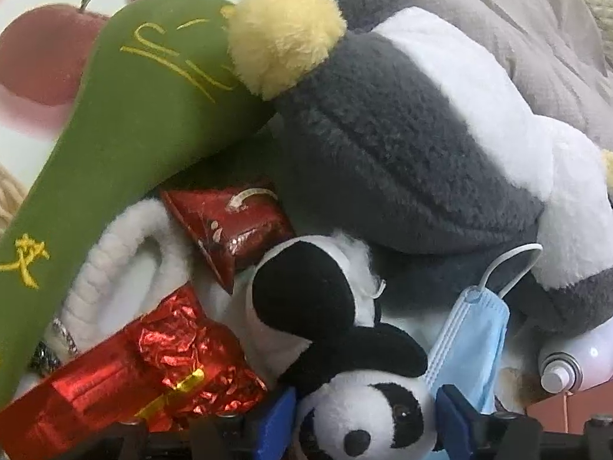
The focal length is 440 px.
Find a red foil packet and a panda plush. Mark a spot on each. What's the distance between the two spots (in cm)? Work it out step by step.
Red foil packet: at (235, 225), depth: about 17.0 cm
Panda plush: at (363, 433), depth: about 13.2 cm
Offset across the image: about 8.7 cm
Depth offset = 17.0 - 13.2 = 3.8 cm
Distance = sqrt(offset across the image^2 + depth offset^2) = sqrt(8.7^2 + 3.8^2) = 9.5 cm
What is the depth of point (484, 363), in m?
0.200
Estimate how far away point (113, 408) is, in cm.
12.1
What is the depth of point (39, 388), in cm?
10.0
